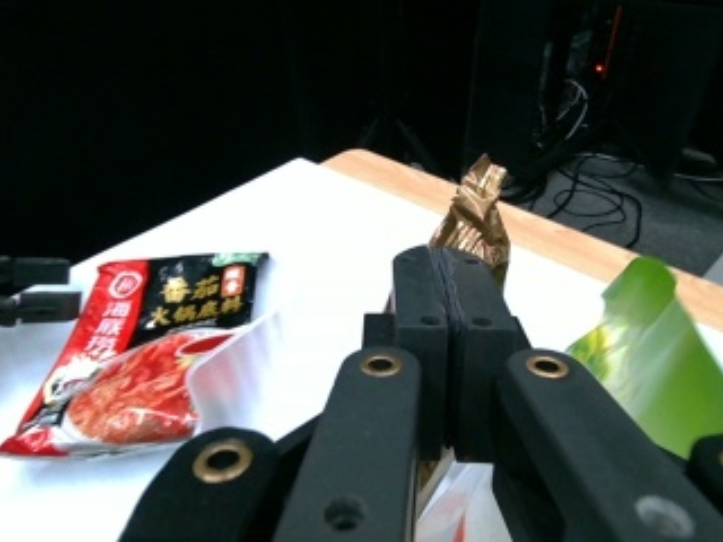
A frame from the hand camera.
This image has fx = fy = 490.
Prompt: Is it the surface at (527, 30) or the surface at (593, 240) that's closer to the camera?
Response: surface at (593, 240)

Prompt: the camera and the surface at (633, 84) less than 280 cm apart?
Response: yep

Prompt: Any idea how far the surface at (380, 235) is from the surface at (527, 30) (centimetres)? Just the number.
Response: 123.6

